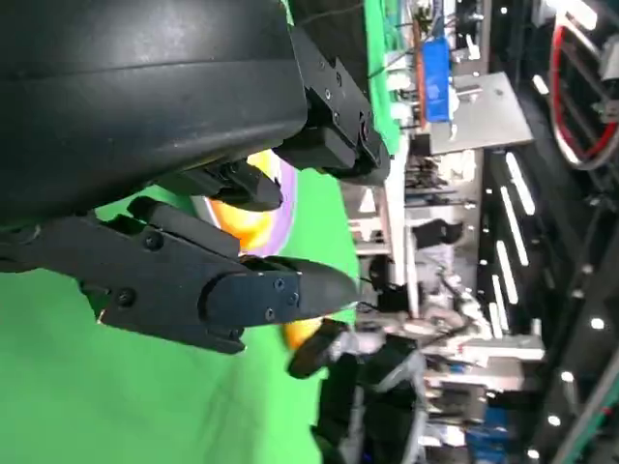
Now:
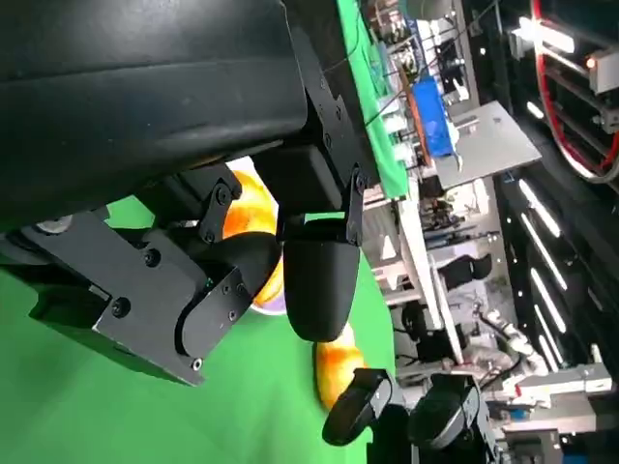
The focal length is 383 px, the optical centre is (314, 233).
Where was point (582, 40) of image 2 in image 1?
[605, 18]
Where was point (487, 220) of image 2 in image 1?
[469, 188]
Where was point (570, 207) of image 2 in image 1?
[548, 188]
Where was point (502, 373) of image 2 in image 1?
[450, 332]
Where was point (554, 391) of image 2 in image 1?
[492, 354]
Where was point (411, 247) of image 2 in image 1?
[390, 206]
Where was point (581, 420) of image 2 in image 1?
[509, 381]
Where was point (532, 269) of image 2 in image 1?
[499, 241]
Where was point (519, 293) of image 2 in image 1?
[483, 262]
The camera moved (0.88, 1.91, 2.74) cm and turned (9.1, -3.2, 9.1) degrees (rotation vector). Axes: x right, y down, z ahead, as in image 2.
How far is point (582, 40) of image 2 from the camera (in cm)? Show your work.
Match in image 1: (605, 18)
Lens distortion: small
With the camera's turn undone = (605, 18) rotated by (-9.1, 3.2, -9.1) degrees = (582, 43)
Shift in y = 43 - 40 = 3 px, too small to triangulate
Estimated depth: about 471.1 cm
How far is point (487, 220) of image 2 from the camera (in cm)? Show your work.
Match in image 1: (469, 188)
Lens distortion: small
With the camera's turn undone = (469, 188) rotated by (-9.1, 3.2, -9.1) degrees = (488, 223)
Shift in y = 223 - 220 = 3 px, too small to triangulate
Estimated depth: about 550.4 cm
